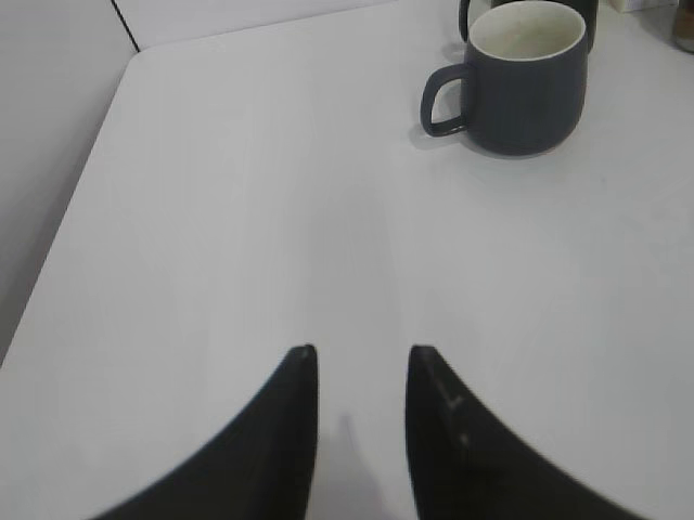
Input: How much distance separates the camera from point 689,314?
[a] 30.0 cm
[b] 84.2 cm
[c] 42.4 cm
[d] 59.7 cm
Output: [a] 30.0 cm
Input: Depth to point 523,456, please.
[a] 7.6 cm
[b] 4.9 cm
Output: [a] 7.6 cm
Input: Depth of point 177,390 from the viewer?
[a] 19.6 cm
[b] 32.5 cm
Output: [b] 32.5 cm
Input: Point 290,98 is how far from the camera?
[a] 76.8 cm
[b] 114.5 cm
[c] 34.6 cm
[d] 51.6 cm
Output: [d] 51.6 cm
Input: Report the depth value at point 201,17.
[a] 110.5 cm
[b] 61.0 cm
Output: [b] 61.0 cm
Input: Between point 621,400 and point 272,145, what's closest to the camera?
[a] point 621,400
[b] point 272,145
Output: [a] point 621,400
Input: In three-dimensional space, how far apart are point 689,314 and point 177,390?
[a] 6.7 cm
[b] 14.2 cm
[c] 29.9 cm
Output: [c] 29.9 cm
